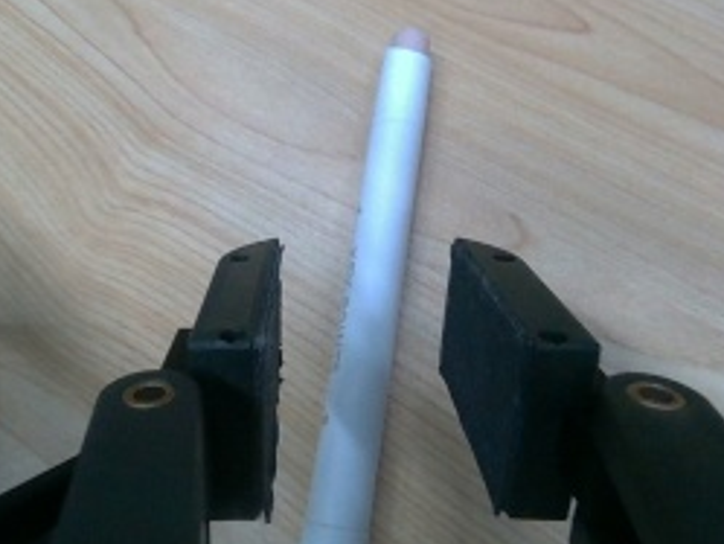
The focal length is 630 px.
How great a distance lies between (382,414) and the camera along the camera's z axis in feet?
0.42

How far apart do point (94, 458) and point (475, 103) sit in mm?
135

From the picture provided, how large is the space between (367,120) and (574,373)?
10.5cm

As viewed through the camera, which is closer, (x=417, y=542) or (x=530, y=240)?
(x=417, y=542)

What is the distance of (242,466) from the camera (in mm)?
78

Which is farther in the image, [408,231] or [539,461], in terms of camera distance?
[408,231]

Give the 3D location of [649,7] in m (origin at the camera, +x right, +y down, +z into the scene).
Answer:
(0.076, -0.071, 0.176)

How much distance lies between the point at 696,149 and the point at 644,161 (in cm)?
1.3

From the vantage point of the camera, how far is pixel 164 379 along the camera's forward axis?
72 millimetres

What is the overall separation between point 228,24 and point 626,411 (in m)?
0.15

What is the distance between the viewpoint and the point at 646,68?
6.63 inches

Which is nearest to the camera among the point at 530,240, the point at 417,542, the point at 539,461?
the point at 539,461

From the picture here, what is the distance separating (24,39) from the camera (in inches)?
7.06

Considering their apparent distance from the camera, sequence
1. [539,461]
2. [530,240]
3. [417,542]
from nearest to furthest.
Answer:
[539,461] < [417,542] < [530,240]

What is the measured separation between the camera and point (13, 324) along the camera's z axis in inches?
5.74

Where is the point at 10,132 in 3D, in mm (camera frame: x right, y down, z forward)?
(-98, -39, 167)

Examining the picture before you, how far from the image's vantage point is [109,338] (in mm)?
144

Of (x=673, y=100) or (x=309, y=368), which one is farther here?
(x=673, y=100)

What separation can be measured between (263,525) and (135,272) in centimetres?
6.6

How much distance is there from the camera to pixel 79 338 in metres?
0.14

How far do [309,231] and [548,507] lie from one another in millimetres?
90

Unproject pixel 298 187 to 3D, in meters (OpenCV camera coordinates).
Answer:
(-0.016, -0.021, 0.158)

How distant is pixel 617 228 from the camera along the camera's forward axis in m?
0.15
